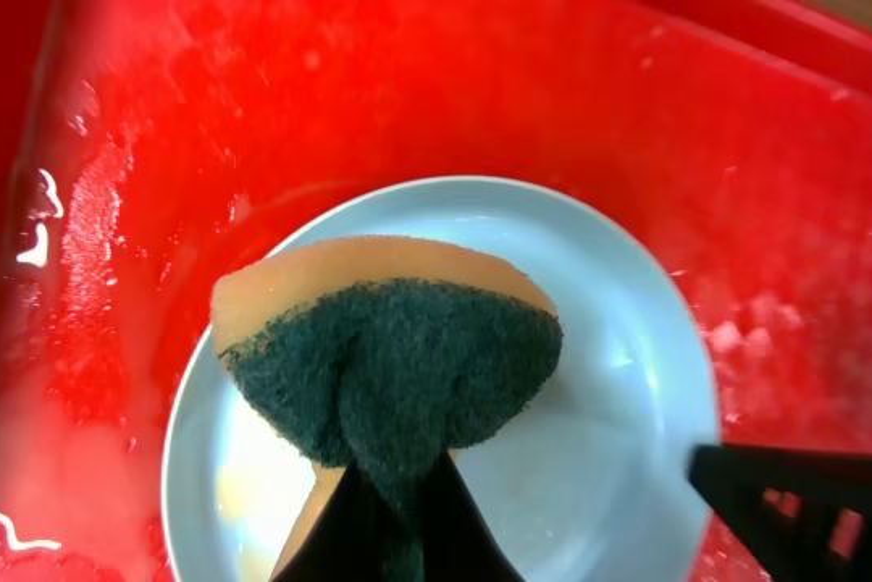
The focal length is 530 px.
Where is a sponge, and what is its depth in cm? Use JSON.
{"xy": [388, 333], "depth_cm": 8.2}
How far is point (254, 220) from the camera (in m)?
0.168
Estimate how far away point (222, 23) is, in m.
0.163
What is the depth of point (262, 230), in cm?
16.9
